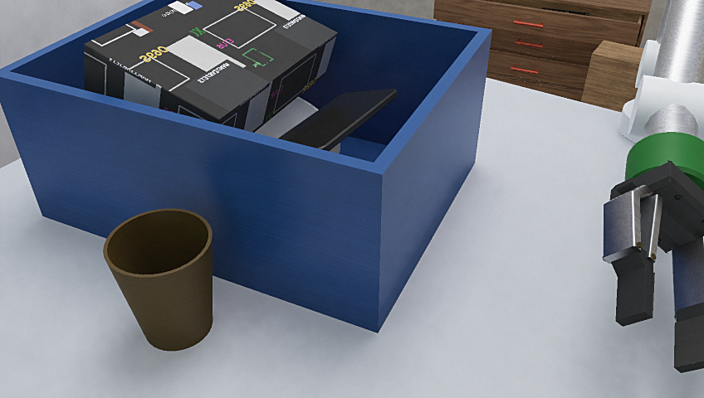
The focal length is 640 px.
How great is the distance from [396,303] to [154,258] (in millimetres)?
222

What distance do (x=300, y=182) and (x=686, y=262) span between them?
1.039 ft

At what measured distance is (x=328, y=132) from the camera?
24.92 inches

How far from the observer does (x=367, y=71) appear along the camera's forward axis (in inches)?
30.08

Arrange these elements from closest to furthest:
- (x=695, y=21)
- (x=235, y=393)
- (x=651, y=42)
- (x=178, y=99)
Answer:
(x=235, y=393), (x=178, y=99), (x=695, y=21), (x=651, y=42)

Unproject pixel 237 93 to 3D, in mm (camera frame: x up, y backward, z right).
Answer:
(98, -594, -106)

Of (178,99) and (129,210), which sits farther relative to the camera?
(129,210)

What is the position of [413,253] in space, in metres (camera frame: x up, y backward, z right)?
(-0.052, -0.610, 0.058)

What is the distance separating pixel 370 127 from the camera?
80.7 cm

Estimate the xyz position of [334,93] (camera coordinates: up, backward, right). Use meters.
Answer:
(0.132, -0.802, -0.021)

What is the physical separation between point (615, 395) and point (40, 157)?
1.883 ft

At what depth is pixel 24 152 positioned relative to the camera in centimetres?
65.0

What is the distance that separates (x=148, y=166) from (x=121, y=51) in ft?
0.363

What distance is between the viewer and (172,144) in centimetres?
54.6

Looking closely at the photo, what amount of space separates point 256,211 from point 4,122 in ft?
2.207

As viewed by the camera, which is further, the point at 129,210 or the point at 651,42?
the point at 651,42

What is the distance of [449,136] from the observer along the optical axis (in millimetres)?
626

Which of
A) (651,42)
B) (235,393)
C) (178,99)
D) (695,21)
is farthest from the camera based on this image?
(651,42)

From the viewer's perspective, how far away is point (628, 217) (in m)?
0.474

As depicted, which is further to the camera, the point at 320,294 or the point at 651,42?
the point at 651,42

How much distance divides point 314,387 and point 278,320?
0.081 meters

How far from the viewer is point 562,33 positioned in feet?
7.311

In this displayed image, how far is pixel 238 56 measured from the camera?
638mm
